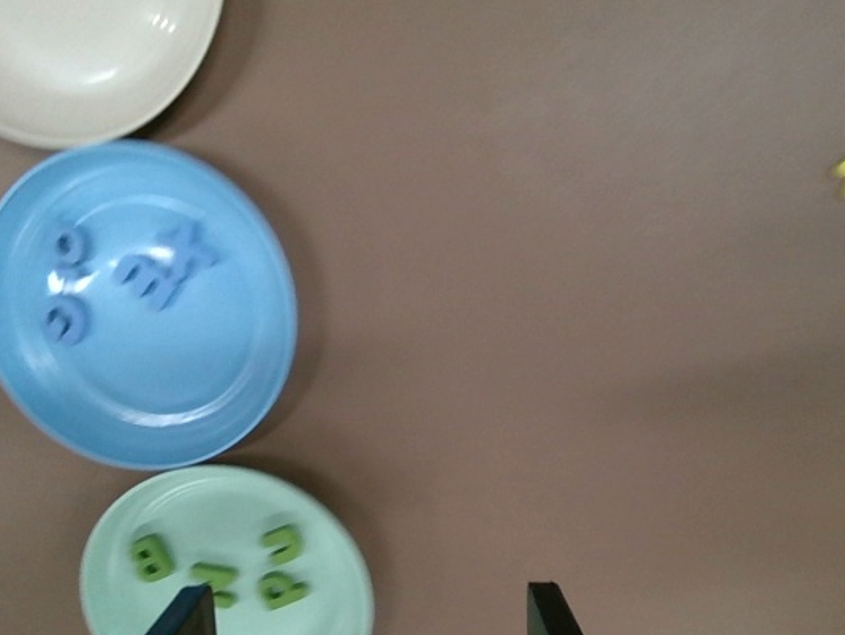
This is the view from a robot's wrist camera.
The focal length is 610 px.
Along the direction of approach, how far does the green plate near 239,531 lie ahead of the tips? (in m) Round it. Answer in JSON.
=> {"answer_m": 0.25}
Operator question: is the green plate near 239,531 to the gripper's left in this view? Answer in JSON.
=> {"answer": true}
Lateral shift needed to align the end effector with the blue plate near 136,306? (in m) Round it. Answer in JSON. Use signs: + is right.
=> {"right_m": -0.16}
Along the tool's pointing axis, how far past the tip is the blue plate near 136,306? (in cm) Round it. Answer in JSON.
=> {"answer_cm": 24}
